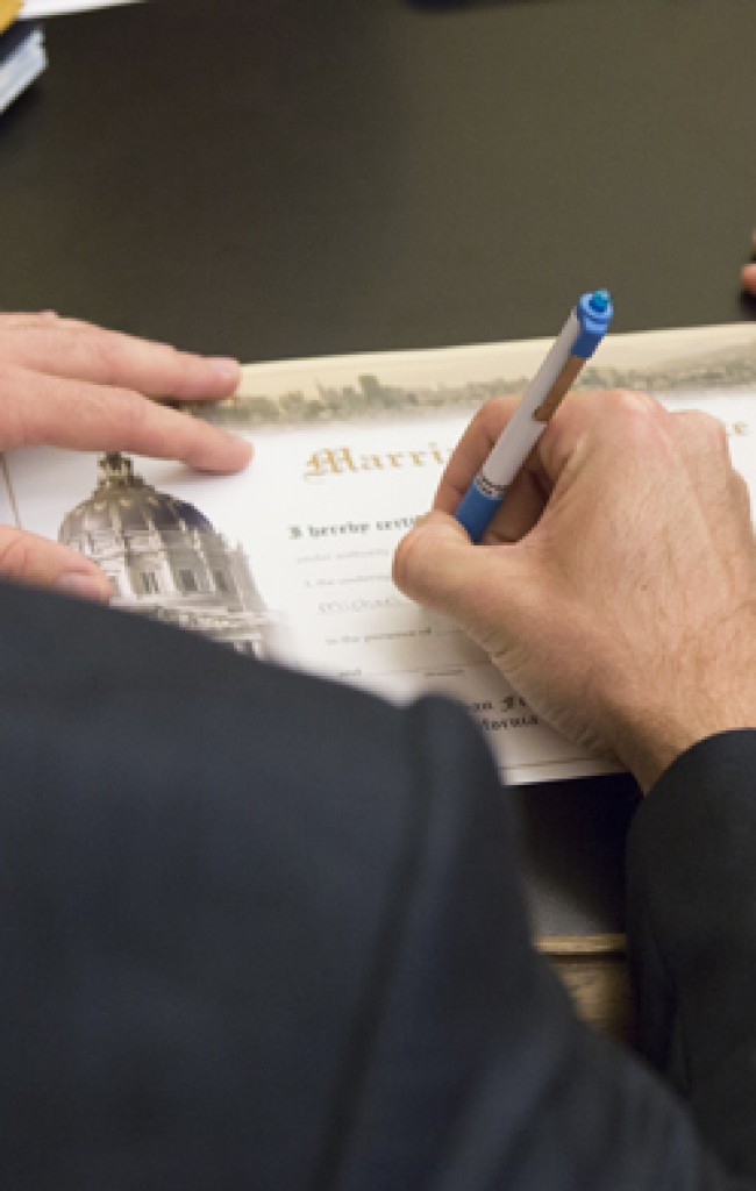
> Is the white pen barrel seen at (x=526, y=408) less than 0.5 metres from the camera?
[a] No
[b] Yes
a
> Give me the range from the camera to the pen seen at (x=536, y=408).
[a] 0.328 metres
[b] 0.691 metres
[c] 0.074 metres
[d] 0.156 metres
b
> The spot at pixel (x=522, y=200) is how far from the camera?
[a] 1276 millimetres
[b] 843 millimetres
b
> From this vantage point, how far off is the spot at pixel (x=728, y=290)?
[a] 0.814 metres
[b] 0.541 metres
a
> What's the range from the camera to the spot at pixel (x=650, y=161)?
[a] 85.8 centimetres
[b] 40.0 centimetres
a
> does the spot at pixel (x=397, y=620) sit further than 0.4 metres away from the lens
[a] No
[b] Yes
b
